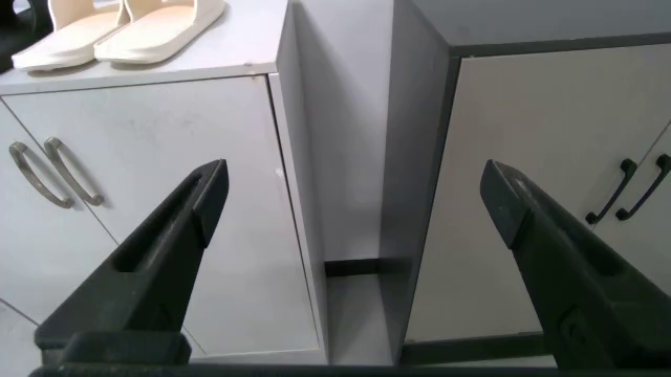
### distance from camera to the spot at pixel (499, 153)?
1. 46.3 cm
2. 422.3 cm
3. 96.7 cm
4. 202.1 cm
1.

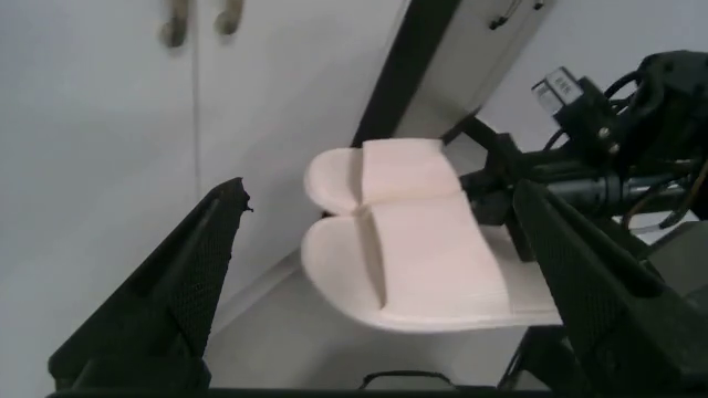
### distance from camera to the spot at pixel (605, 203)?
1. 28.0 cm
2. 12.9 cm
1.

